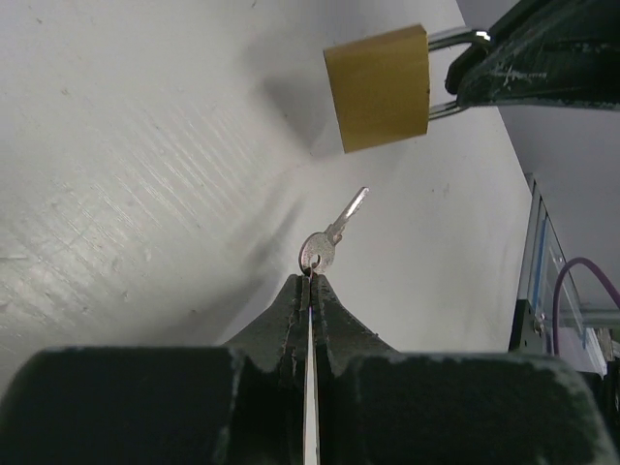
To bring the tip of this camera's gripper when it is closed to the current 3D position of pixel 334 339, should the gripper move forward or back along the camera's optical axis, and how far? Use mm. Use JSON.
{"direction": "back", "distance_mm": 67}

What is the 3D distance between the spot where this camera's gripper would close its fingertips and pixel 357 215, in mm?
71

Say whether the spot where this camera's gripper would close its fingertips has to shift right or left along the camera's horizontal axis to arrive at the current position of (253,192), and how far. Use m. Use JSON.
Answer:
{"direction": "left", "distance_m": 0.024}

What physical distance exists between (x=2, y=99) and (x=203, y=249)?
0.233 ft

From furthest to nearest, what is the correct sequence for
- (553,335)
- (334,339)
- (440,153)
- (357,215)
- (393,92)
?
1. (553,335)
2. (440,153)
3. (357,215)
4. (393,92)
5. (334,339)

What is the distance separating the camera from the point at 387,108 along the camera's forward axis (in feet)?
0.502

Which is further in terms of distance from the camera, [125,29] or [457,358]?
[125,29]

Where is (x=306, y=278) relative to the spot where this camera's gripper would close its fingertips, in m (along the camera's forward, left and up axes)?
(-0.014, 0.001, 0.003)

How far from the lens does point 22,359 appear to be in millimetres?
97

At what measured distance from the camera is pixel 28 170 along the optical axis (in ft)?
0.338

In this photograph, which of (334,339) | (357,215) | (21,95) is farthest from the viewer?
(357,215)

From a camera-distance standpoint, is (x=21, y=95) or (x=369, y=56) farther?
(x=369, y=56)

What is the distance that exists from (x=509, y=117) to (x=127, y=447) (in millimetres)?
552

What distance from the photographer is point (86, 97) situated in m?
0.116

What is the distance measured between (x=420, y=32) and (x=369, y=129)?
4.0 centimetres

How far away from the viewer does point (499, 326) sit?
340 millimetres

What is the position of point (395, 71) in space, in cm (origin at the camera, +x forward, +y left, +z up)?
(14.3, -3.2, 6.2)

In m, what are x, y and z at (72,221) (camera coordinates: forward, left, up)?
(0.109, 0.069, 0.004)

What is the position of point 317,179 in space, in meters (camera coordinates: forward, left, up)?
(0.189, -0.003, 0.028)

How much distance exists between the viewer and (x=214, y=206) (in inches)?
5.68

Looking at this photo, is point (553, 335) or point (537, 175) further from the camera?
point (537, 175)

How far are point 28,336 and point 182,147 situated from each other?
2.98 inches

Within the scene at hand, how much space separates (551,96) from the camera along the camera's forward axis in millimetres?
156

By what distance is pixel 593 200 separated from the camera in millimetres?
513

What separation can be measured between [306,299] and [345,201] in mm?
97

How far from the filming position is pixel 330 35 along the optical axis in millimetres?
213
